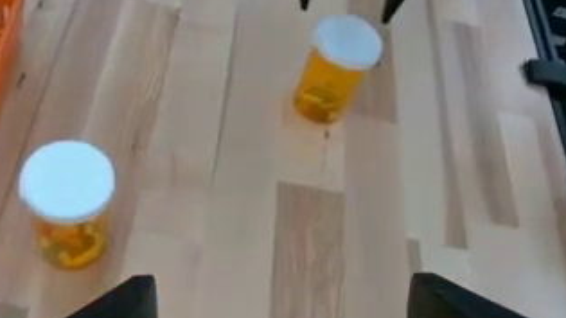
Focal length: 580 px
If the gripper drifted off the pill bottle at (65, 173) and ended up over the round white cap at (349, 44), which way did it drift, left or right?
Right.

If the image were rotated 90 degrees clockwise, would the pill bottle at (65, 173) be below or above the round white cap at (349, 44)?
Above.

